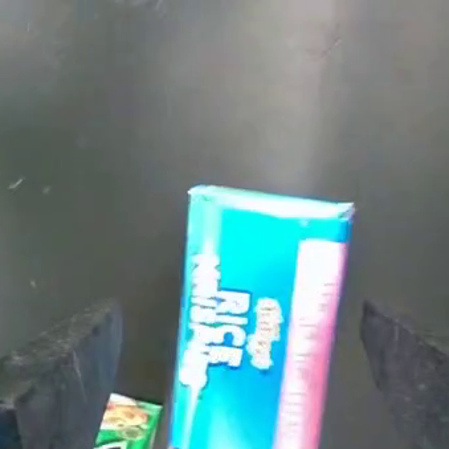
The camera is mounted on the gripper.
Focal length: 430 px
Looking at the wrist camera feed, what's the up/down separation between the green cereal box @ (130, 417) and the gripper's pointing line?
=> 4.6 inches down
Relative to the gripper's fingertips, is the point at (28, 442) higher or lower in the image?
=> lower
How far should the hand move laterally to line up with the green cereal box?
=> 2.0 inches left
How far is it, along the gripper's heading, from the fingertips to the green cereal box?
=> about 3.7 inches
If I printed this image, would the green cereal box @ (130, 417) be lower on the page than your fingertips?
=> yes
